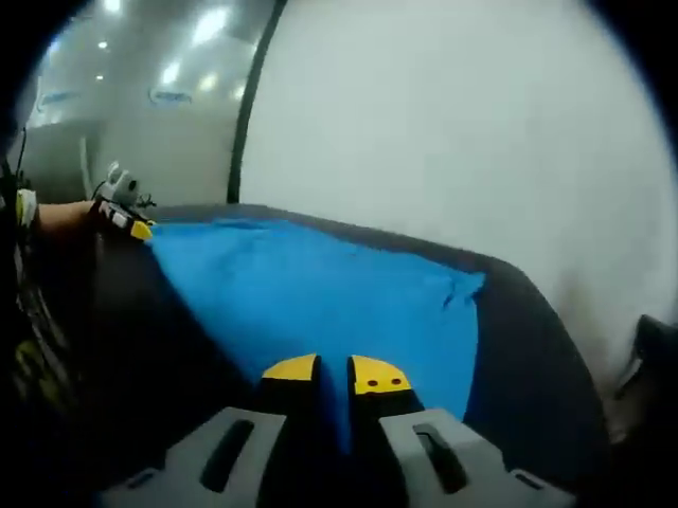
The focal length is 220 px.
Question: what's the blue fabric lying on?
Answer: a dark grey table

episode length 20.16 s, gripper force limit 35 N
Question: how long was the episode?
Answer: 20.16 s

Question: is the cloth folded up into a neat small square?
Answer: No, it's spread out flat with a few wrinkles.

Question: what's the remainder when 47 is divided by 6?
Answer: 5

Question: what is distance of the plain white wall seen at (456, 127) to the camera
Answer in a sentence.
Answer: The picture puts the plain white wall seen at (456, 127) at a depth of 0.505 metres.

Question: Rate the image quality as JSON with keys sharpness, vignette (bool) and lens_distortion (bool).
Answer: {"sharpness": "soft", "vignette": true, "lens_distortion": true}

